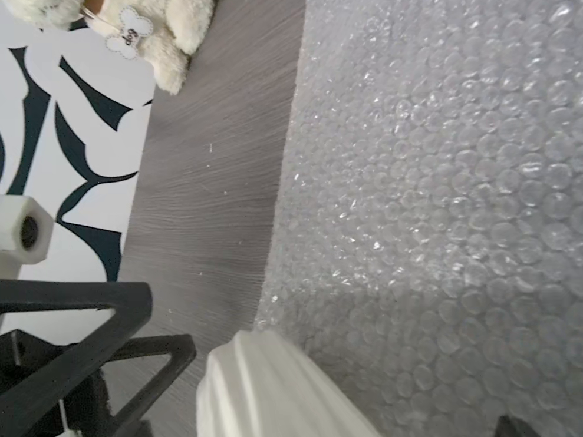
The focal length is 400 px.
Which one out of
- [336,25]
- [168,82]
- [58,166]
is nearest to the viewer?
[336,25]

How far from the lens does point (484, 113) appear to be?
163 mm

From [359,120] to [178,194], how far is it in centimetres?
29.4

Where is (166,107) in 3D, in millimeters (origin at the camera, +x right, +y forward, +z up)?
(-170, 574, 145)

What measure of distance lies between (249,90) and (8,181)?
420 mm

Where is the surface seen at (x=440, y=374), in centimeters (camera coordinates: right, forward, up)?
(6.2, 16.0, -6.1)

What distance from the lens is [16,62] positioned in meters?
0.60

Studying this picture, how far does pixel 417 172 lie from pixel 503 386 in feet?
0.30

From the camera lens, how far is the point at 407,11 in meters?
0.21

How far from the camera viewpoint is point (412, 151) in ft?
0.62

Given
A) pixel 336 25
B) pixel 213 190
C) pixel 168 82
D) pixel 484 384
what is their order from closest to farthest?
pixel 484 384
pixel 336 25
pixel 213 190
pixel 168 82

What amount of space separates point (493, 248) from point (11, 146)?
2.133 ft

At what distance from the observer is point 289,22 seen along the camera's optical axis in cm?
32.8

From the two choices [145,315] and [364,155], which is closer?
[145,315]

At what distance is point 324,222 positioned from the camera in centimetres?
23.8

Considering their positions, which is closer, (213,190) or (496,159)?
(496,159)

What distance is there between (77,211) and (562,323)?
2.169ft

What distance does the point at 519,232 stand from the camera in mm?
142

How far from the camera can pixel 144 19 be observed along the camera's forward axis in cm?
46.1

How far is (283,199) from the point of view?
28.3 cm

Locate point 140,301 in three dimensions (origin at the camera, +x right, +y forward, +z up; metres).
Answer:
(-0.065, 0.184, -0.034)

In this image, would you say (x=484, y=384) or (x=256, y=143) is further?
(x=256, y=143)

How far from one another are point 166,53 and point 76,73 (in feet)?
0.74
